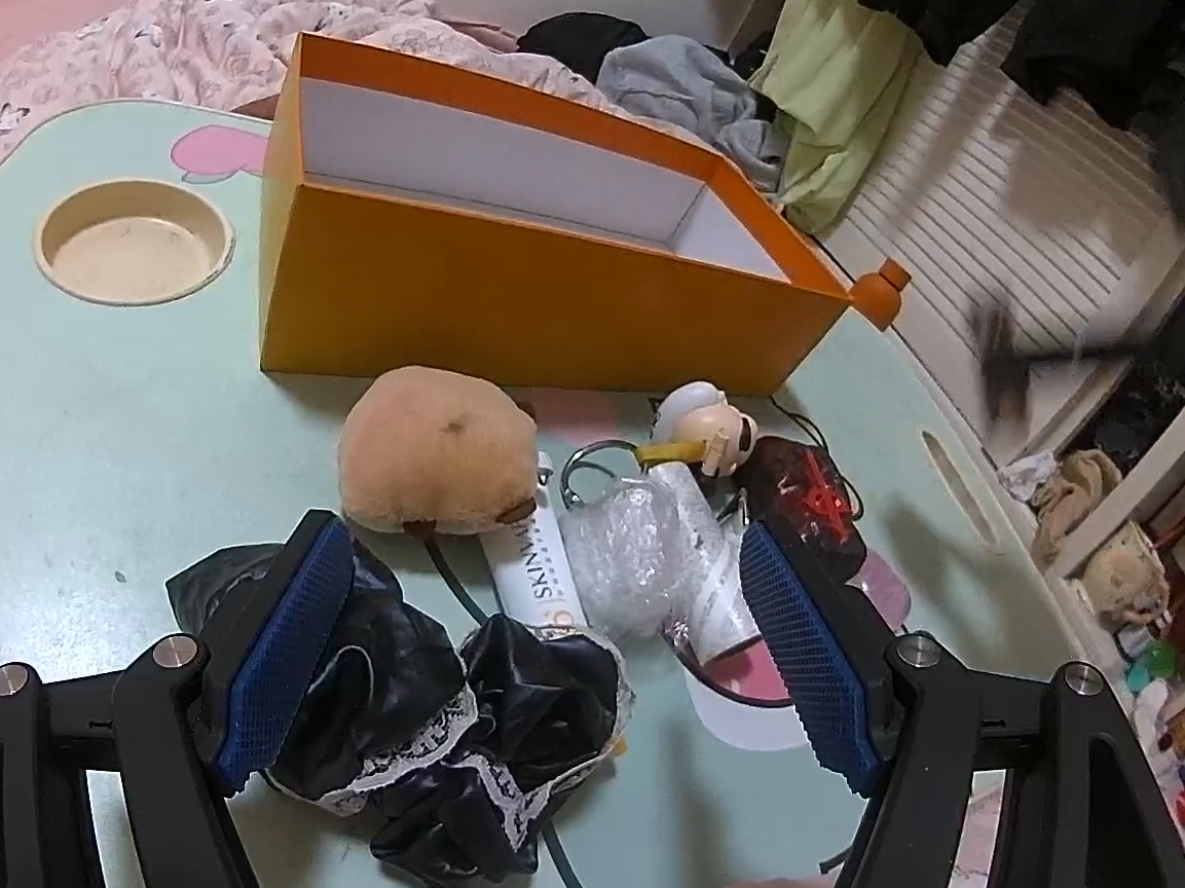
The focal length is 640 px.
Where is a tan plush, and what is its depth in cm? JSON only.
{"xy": [439, 456], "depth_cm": 15.1}
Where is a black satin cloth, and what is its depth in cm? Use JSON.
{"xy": [435, 699], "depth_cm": 10.0}
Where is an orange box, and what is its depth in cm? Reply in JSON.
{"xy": [547, 297], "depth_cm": 21.2}
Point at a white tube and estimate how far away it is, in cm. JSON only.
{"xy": [537, 564], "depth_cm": 15.8}
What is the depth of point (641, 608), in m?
0.159
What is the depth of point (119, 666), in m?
0.110
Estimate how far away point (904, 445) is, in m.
0.360
